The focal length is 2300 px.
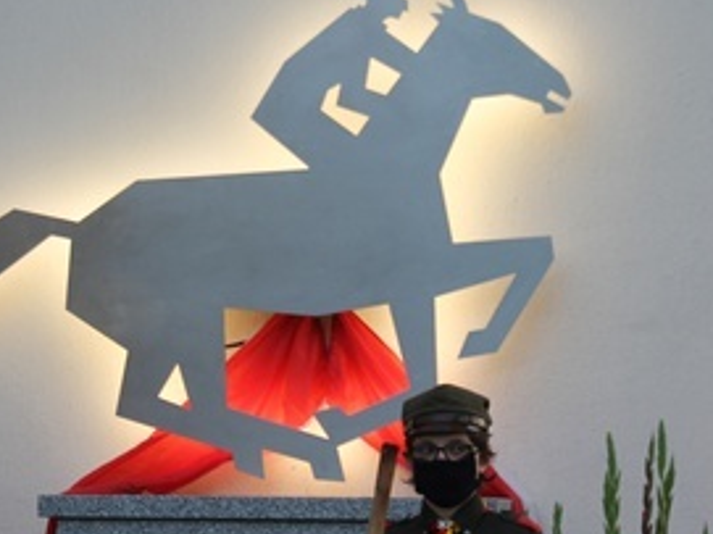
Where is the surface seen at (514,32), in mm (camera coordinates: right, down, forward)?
(457, -678, 6723)

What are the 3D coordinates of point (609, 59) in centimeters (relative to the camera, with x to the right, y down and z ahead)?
(72, -60, 666)

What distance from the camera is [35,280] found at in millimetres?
6971

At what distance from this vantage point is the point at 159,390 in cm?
676

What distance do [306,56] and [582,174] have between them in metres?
0.90

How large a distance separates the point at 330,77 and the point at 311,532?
1.42 metres

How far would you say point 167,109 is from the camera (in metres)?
6.97

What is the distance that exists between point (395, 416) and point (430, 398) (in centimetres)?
181

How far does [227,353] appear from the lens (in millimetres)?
6796

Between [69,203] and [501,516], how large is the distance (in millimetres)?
2504

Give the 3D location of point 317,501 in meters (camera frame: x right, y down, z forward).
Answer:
(-0.11, 0.63, 6.20)

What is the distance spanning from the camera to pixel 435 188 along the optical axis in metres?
6.66

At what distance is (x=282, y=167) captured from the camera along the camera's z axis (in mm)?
6822

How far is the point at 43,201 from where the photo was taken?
7.01m

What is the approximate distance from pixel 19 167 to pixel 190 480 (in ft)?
3.73

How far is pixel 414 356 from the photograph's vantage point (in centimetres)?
658

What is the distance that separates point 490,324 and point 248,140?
3.08ft

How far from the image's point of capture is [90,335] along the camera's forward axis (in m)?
6.91
